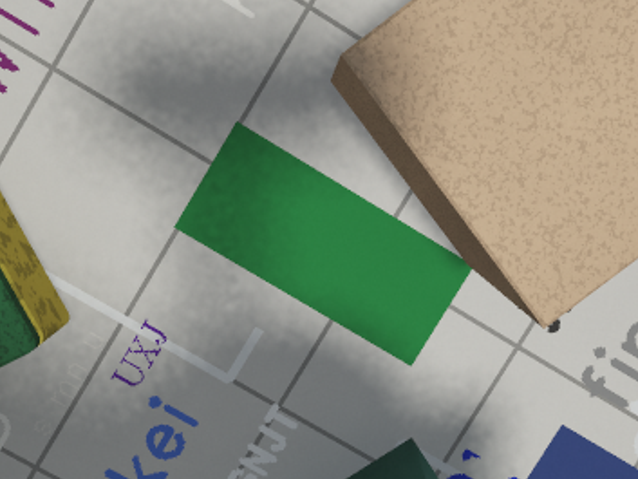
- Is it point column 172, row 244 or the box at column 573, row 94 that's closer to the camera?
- The box at column 573, row 94
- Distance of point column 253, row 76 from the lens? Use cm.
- Roughly 27.1 centimetres
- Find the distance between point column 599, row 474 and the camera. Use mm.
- Roughly 287 millimetres
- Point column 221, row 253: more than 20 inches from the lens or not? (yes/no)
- No
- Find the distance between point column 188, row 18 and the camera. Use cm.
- Roughly 26.8 centimetres
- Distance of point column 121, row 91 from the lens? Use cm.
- Roughly 27.1 centimetres
